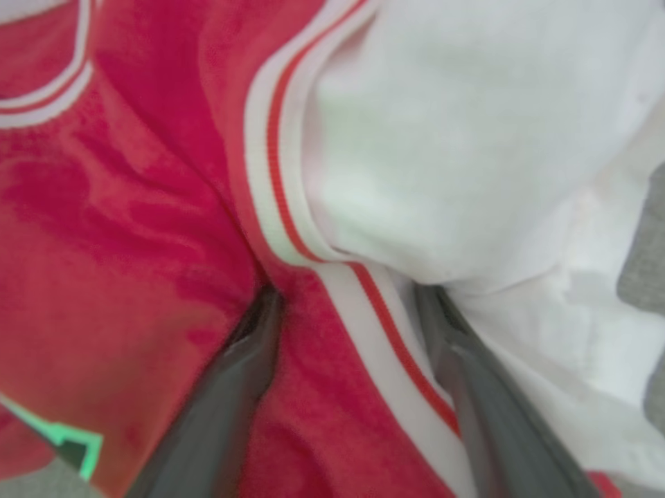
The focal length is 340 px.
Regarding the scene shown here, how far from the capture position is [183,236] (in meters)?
0.097

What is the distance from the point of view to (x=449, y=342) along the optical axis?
0.269ft

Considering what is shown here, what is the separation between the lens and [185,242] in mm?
97

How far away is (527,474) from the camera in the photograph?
5.3 cm

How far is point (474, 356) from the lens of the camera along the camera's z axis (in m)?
0.074

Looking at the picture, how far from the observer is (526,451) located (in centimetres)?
5.6

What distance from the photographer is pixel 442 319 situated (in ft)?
0.276
